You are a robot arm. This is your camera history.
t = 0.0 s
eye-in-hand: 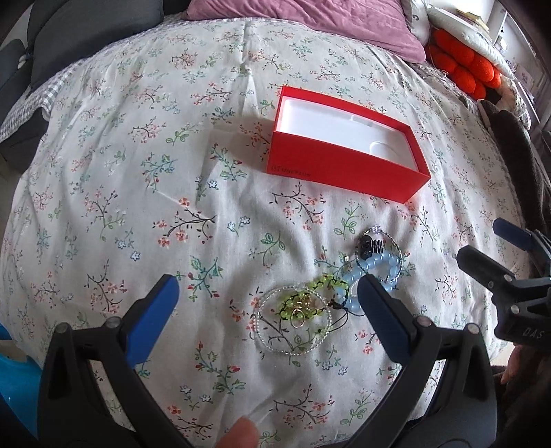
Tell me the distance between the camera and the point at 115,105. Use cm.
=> It's roughly 27.1cm from the lens.
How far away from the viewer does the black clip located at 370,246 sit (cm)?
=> Around 19.6cm.
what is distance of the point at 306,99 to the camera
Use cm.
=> It's roughly 22.1cm from the lens.
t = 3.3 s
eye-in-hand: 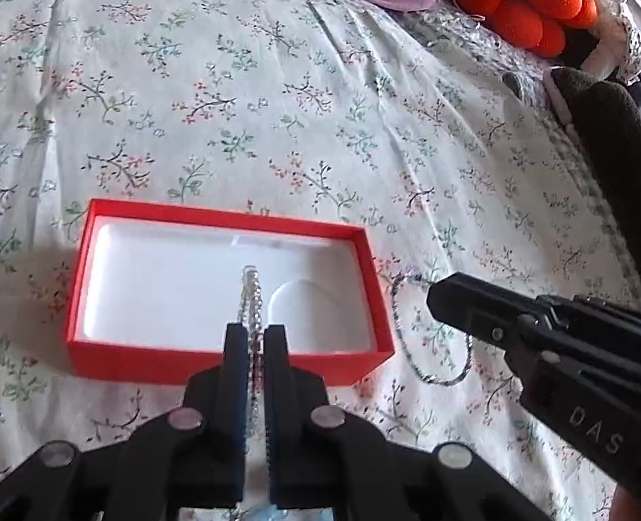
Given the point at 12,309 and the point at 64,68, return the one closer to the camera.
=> The nearer one is the point at 12,309.
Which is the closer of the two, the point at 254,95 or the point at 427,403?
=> The point at 427,403 is in front.
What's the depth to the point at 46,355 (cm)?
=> The camera is 20.0cm from the point at 46,355.
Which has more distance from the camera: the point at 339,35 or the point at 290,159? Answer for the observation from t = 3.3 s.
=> The point at 339,35, it's more distant.
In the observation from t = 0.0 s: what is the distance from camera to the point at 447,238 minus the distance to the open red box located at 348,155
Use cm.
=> The point at 447,238 is farther by 3.1cm.
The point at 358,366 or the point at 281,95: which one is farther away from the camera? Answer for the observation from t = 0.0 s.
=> Looks like the point at 281,95.
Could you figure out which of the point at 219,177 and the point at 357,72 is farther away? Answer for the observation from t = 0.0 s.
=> The point at 357,72 is the farther one.
